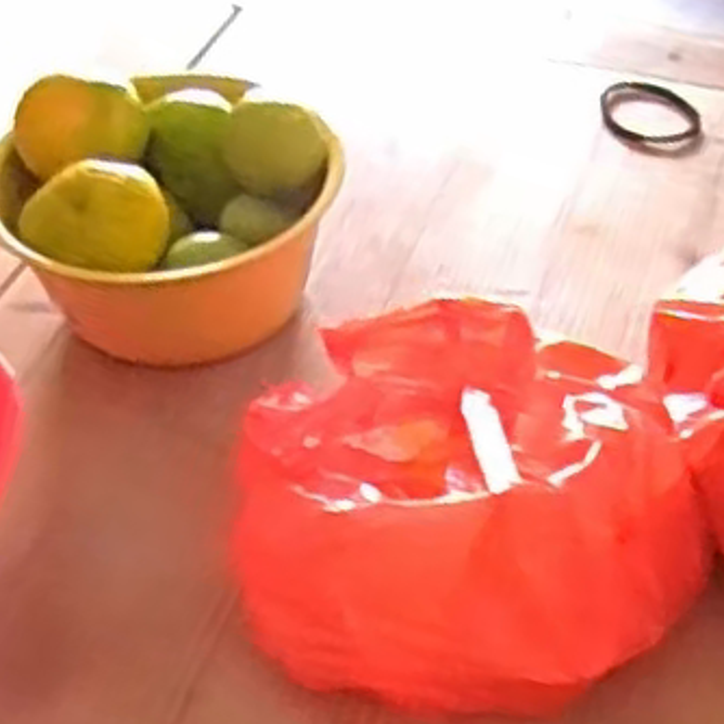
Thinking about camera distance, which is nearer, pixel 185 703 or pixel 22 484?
pixel 185 703

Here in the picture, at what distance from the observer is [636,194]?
811 millimetres

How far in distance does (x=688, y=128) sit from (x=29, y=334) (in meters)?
0.442

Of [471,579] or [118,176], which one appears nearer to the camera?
[471,579]

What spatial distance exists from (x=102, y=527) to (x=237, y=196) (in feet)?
0.636

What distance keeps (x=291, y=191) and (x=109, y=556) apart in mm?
216

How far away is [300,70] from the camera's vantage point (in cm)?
92.8

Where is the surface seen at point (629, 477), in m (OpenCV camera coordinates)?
(0.113, 0.049, 0.543)

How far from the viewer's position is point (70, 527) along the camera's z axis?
0.639 meters

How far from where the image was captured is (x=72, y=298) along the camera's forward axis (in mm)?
710

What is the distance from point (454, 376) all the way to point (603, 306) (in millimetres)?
141

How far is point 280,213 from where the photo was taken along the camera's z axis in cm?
71.0

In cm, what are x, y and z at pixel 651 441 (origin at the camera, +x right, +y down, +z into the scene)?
(12.7, 3.4, 56.1)

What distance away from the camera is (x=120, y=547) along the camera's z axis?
2.073 ft

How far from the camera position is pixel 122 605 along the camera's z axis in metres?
0.603

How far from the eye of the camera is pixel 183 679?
1.875ft

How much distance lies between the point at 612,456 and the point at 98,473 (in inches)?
10.67

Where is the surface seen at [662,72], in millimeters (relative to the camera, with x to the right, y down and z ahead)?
(217, -208, 939)

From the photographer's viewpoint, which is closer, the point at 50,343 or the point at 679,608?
the point at 679,608

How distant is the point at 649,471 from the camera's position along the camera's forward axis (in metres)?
0.552

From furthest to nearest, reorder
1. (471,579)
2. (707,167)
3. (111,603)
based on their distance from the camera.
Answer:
(707,167)
(111,603)
(471,579)

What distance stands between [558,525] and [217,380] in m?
0.267

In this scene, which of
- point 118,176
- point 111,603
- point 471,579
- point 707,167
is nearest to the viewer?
point 471,579
